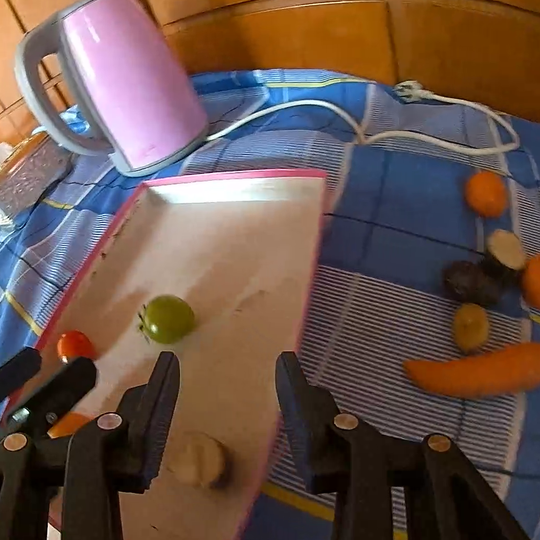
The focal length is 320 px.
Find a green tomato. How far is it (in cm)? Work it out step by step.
Pixel: (168, 318)
Edges: (145, 336), (186, 302)
Size in pixels = √((186 - 145)² + (336 - 302)²) = 53 px
Physical size ≈ 3.4 cm
Depth = focal length × physical size / size in pixels = 320 × 3.4 / 53 = 20.5 cm
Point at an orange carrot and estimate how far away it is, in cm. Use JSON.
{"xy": [456, 382], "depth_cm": 13.2}
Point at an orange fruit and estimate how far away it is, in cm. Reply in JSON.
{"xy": [485, 190], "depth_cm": 18.8}
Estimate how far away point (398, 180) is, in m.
0.247
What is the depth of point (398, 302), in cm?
18.6
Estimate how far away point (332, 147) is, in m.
0.276
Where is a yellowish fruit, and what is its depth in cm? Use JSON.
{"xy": [470, 325], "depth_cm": 14.4}
